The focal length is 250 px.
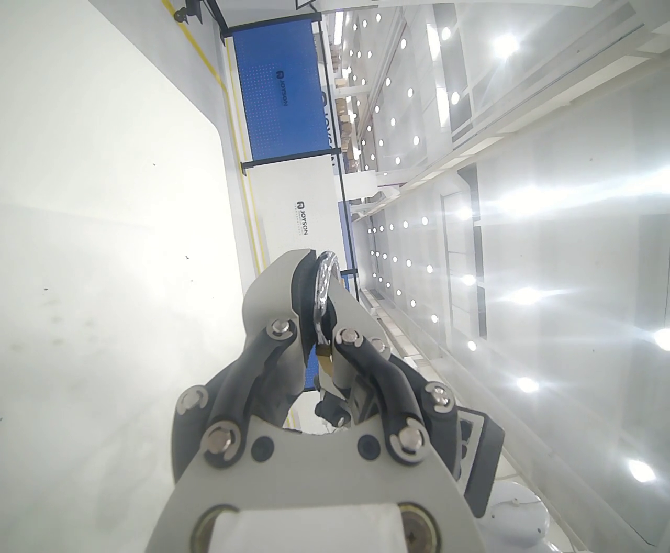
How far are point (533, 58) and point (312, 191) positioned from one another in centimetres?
344.0

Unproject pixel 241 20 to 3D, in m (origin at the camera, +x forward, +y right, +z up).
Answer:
(2.574, -0.930, 2.837)

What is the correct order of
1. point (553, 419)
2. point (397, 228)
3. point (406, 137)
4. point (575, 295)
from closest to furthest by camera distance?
point (575, 295)
point (553, 419)
point (406, 137)
point (397, 228)

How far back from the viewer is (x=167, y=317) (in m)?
0.32

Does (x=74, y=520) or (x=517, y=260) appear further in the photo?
(x=517, y=260)

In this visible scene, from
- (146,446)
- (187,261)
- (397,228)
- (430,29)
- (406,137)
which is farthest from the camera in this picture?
(397,228)

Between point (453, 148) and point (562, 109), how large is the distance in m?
2.08

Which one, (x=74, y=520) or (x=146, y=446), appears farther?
(x=146, y=446)

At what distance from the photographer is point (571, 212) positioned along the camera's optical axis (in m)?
3.08

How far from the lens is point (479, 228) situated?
4.72 metres

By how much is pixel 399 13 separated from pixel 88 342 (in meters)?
7.37

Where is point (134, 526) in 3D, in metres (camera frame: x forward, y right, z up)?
(0.221, -0.191, -0.249)

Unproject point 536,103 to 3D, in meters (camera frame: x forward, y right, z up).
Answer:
(2.934, 2.680, 2.199)

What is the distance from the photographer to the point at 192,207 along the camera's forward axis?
420 millimetres

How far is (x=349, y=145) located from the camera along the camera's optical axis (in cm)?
730.0

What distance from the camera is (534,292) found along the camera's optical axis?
374.3 centimetres

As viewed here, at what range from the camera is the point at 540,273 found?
362.2 cm

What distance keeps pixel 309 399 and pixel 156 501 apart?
11.482 feet

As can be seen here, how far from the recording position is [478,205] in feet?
15.34

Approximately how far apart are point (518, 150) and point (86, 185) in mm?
5089

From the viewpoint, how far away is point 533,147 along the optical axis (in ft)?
11.34

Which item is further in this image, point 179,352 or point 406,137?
point 406,137

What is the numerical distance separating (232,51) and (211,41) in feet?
1.52
